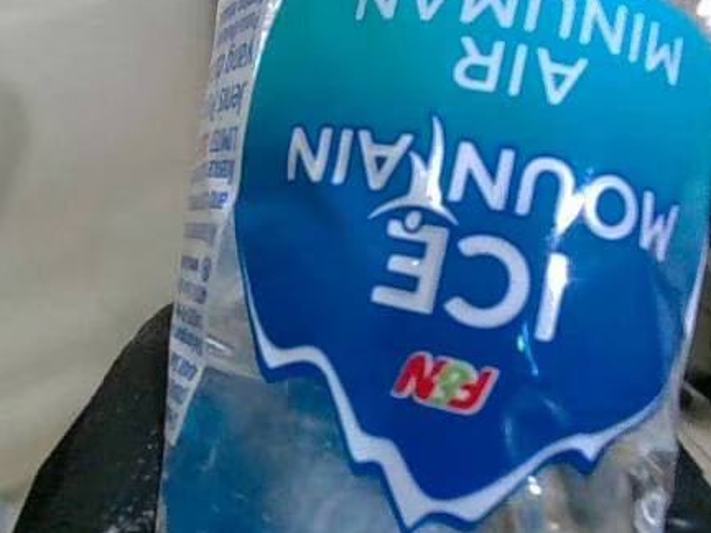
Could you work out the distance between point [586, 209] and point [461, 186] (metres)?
0.012 m
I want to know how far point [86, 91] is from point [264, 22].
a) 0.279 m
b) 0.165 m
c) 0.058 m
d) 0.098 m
a
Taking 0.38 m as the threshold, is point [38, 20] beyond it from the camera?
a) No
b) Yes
a
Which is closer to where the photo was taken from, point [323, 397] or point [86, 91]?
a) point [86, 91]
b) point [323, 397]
b
